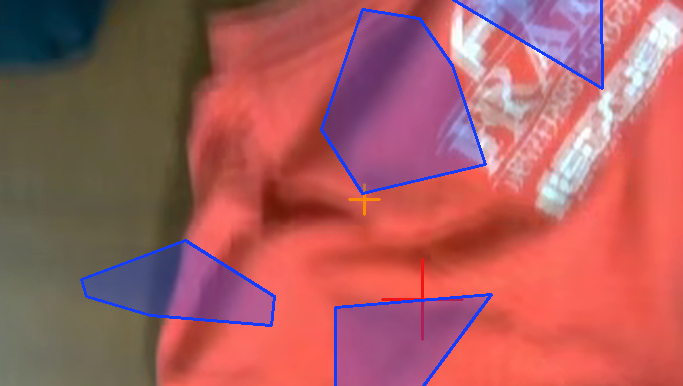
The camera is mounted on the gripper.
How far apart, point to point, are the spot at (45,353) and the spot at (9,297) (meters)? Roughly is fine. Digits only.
0.03
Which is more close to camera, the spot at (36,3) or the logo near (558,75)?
spot at (36,3)
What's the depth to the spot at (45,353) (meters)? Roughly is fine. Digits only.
0.30
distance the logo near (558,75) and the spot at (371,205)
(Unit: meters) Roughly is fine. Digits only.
0.10
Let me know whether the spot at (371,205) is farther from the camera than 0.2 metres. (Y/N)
Y.
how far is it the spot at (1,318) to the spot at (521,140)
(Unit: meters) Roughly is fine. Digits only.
0.24
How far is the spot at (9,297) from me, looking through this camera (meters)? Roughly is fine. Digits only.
0.29
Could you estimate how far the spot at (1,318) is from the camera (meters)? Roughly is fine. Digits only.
0.29
